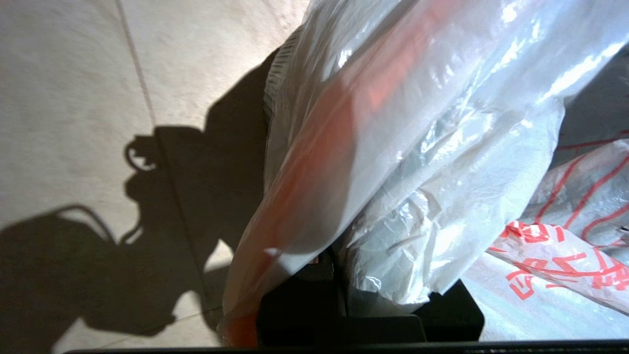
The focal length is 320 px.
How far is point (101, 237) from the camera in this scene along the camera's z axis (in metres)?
0.379

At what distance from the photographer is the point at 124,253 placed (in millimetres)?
387

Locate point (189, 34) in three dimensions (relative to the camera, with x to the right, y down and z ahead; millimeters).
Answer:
(-150, -174, 379)

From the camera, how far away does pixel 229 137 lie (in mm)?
407

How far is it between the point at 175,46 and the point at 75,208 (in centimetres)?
22.4

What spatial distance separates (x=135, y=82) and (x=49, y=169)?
137mm

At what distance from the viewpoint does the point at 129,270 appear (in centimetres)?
39.1

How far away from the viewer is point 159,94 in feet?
1.247

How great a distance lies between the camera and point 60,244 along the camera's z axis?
0.369m

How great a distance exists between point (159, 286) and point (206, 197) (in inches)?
5.00

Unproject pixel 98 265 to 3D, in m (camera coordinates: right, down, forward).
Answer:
(-0.261, 0.104, 0.382)

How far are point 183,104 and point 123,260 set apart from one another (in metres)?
0.204

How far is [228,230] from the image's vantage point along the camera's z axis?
0.417m

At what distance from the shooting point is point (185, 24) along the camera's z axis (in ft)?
1.236

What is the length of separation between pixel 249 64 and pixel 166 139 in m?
0.139

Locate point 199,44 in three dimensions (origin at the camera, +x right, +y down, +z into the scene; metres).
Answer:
(-0.139, -0.164, 0.384)

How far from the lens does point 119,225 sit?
38.3cm

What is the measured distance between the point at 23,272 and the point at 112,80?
0.797 feet
